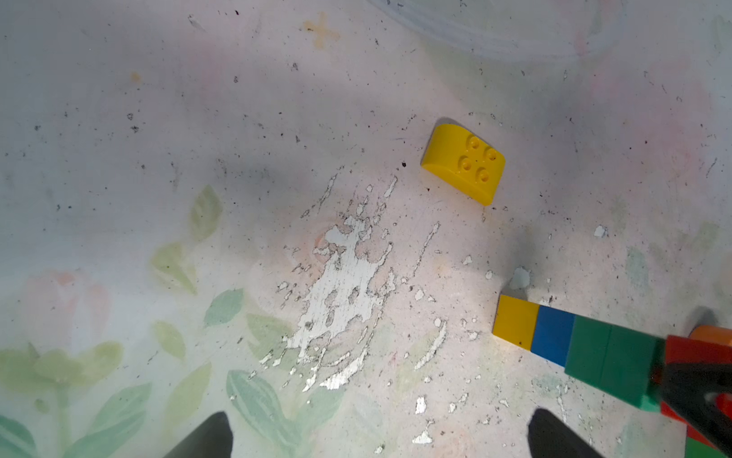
distance from pixel (67,429) to the tower seen at (589,346) ... 28.0 cm
pixel (67,429) distance from lens ... 16.4 cm
closer one (pixel (443,148), the tower seen at (589,346)) ... the tower seen at (589,346)
